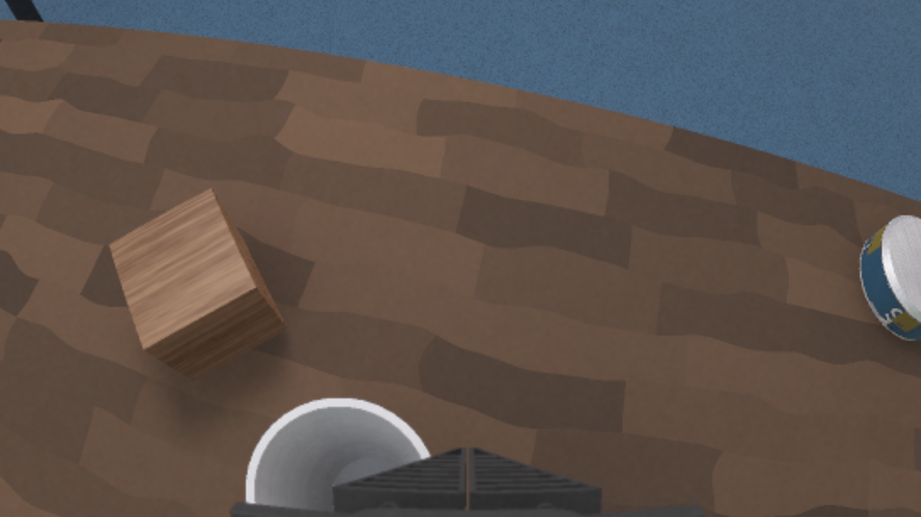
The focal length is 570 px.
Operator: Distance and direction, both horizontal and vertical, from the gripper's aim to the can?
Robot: 11.4 inches right and 1.8 inches up
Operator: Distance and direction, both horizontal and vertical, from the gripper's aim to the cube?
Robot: 5.0 inches left and 1.9 inches up
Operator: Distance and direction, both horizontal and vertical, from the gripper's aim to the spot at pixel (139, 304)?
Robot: 6.0 inches left and 1.6 inches up
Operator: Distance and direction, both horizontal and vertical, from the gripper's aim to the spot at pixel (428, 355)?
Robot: 0.8 inches left and 0.5 inches up
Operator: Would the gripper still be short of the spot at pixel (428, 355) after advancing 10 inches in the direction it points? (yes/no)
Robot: no
